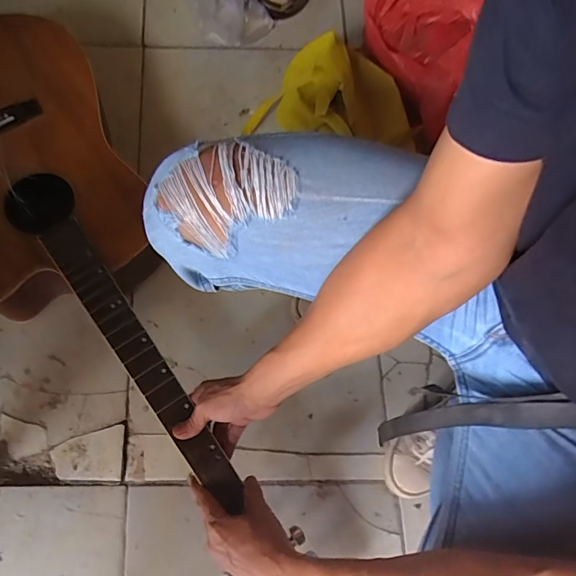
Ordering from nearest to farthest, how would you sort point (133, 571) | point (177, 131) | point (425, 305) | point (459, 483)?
1. point (425, 305)
2. point (459, 483)
3. point (133, 571)
4. point (177, 131)

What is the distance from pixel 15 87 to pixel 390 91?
611 mm

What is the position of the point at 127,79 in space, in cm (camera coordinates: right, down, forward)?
(-33.3, -41.8, 88.9)

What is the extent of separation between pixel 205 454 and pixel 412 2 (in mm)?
741

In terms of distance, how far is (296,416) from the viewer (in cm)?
67.4

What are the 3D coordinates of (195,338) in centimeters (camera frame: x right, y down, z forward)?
(-15.4, 8.3, 68.8)

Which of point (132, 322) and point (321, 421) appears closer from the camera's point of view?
point (132, 322)

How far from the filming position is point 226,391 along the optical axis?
1.597ft

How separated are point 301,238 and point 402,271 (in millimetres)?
89

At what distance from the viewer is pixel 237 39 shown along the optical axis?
0.893 m

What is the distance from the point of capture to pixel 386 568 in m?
0.361

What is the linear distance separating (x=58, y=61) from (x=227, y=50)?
330 millimetres

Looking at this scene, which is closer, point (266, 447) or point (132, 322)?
point (132, 322)

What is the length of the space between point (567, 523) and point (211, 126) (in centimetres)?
77.6

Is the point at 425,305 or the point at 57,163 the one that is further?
the point at 57,163

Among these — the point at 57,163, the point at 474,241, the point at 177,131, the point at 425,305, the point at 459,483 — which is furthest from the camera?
the point at 177,131

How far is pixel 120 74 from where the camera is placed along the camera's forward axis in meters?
0.875

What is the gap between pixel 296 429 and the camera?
667 millimetres

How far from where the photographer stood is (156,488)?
1.957ft

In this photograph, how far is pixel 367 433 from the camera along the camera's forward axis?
27.03 inches

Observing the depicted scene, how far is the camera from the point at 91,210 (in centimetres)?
61.1

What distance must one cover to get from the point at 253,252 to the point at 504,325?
24.0cm

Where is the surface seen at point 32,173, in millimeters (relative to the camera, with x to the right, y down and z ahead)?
(-373, -165, 601)
